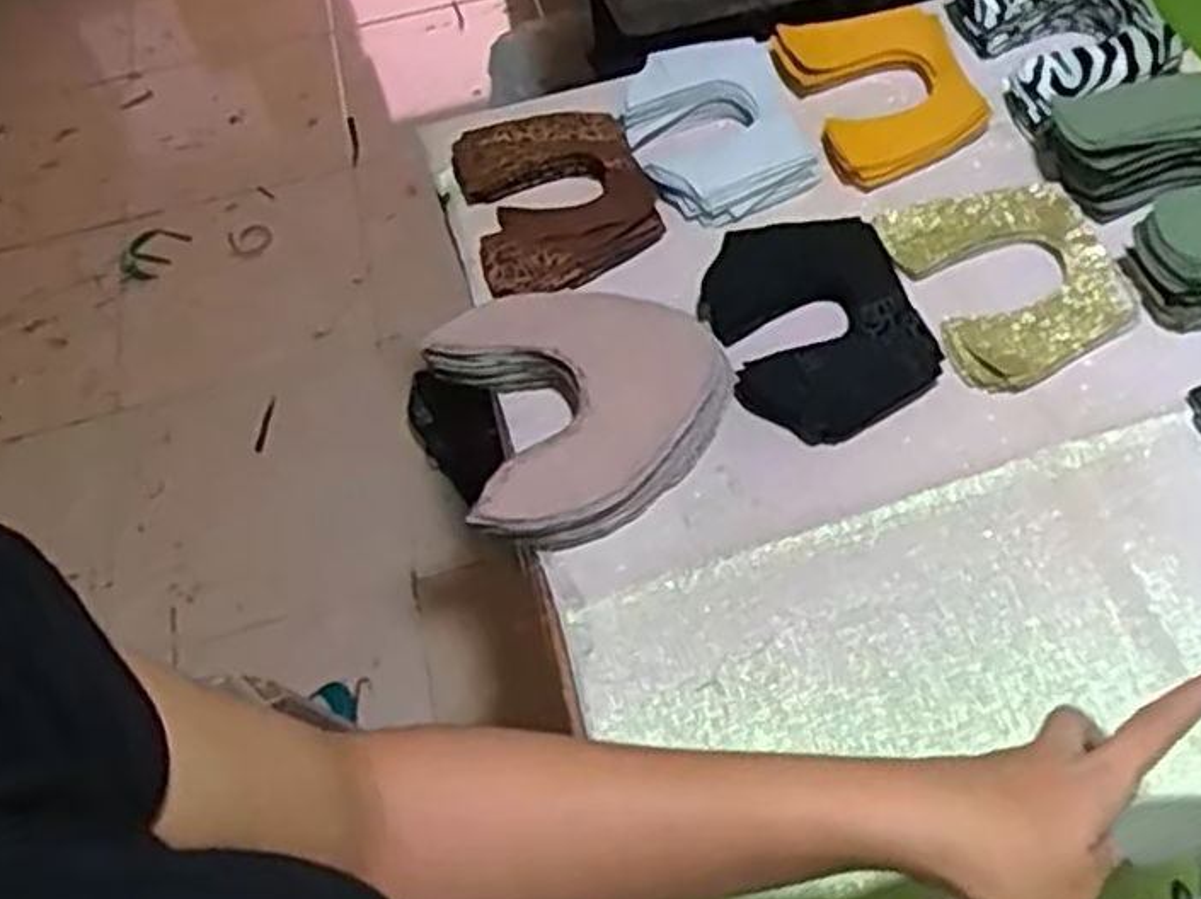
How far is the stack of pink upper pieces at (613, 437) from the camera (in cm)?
69.6
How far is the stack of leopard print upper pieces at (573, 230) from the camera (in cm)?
82.4
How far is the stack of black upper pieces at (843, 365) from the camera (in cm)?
73.5
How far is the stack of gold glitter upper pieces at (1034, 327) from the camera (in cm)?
74.5
